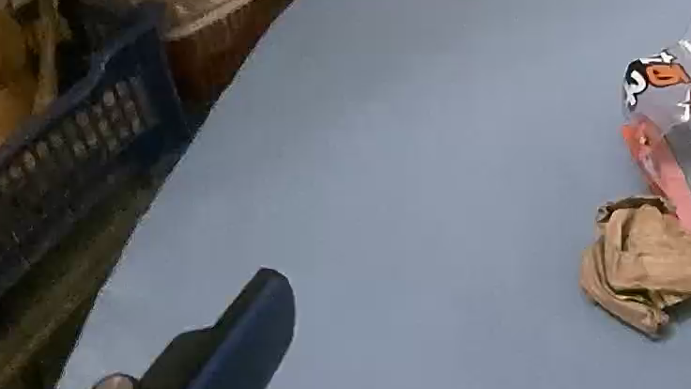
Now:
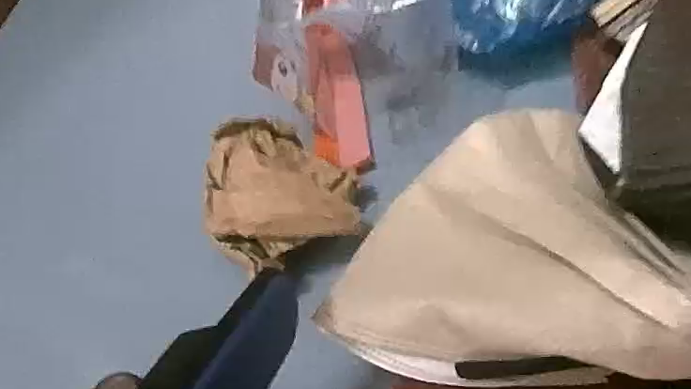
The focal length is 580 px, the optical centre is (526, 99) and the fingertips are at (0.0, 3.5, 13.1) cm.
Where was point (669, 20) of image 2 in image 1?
out of view
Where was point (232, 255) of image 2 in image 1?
[618, 304]
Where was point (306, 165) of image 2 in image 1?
[686, 236]
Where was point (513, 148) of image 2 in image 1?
out of view
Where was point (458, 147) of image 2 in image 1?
out of view
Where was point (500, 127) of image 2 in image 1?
out of view
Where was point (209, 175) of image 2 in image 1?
[611, 239]
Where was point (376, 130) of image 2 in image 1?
out of view
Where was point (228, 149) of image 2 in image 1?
[626, 219]
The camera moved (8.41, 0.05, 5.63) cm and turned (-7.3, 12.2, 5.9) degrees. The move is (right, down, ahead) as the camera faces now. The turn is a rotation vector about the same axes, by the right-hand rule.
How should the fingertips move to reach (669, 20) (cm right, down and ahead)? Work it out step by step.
Match in image 1: out of view, so can't triangulate
Estimated depth ≈ 13.8 cm
Right of the camera = (x - centre x) × depth / focal length = (669 - 526) × 13.8 / 580 = 3.4 cm
Down from the camera = (y - centre y) × depth / focal length = (20 - 99) × 13.8 / 580 = -1.9 cm
From the fingertips = (right, down, depth) - fingertips = (3.4, -1.9, 13.8) - (0.0, 3.5, 13.1) = (3.4, -5.4, 0.7) cm
Is that point where the fingertips would close? no
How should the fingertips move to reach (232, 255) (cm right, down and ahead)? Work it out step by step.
Match in image 1: (618, 304)
Lens distortion: too large to triangulate
Estimated depth ≈ 15.0 cm
Right of the camera ≈ -8.6 cm
Down from the camera ≈ 4.6 cm
From the fingertips = (right, down, depth) - fingertips = (-8.6, 4.6, 15.0) - (0.0, 3.5, 13.1) = (-8.6, 1.1, 1.9) cm
Is that point where the fingertips would close? no
